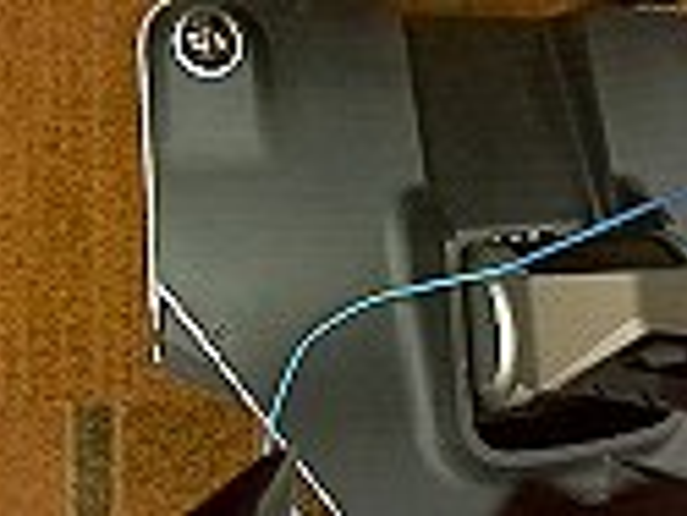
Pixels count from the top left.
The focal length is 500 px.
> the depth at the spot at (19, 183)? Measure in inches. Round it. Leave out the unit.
25
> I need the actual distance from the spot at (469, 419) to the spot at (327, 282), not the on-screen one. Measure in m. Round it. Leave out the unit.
0.16
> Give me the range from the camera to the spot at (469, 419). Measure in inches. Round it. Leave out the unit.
15
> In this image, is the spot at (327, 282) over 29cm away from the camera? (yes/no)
yes
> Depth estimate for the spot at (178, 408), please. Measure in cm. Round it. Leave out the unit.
66
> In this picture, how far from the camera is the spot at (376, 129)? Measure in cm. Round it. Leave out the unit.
43
